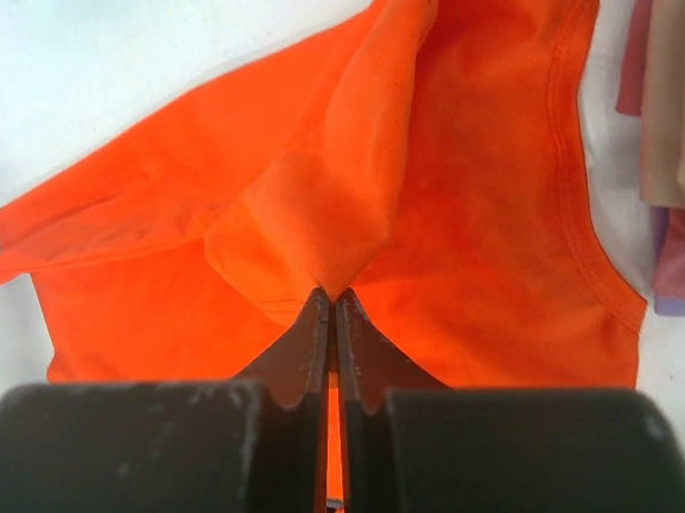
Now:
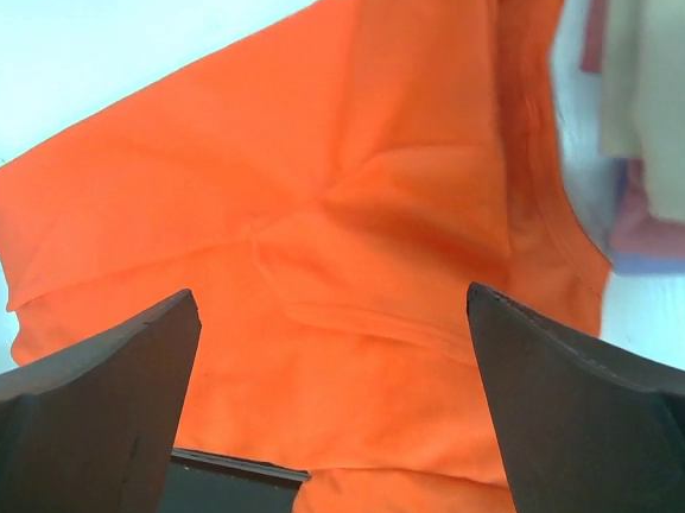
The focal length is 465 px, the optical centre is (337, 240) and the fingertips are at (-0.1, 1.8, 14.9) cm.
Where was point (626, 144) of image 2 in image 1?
[671, 196]
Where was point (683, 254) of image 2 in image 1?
out of view
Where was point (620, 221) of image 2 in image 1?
[662, 266]
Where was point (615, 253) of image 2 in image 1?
[657, 296]
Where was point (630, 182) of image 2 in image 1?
[673, 227]
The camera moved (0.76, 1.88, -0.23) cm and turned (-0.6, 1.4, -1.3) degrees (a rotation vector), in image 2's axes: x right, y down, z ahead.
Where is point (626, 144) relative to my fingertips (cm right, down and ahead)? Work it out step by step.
Match in image 1: (671, 196)
Lens distortion: small
Corrected for the turn = (671, 196) rotated by (0.6, -1.4, 1.3) degrees = (655, 199)
Parallax in y = 199 - 144 = 55 px
Pixels from centre = 199 - 240 = -41 px
Depth = (focal length * move down - pixels from centre * move ahead) / parallax = (465 * 1.88 - (-41) * (-0.23)) / 55 = (874.2 - 9.43) / 55 = 864.77 / 55 = 15.7 cm
Right of the camera: about 9.9 cm
Down from the camera: about -3.3 cm
Offset = (right, down, depth) - fingertips = (9.9, -3.3, 15.7) - (-0.1, 1.8, 14.9) = (10.0, -5.1, 0.8) cm
Between the fingers? no
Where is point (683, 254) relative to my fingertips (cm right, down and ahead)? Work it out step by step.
Match in image 1: out of view, so can't triangulate
Depth: about 17.8 cm
Right of the camera: about 13.4 cm
Down from the camera: about 0.6 cm
Offset = (right, down, depth) - fingertips = (13.4, 0.6, 17.8) - (-0.1, 1.8, 14.9) = (13.5, -1.2, 2.9) cm
Between the fingers? no
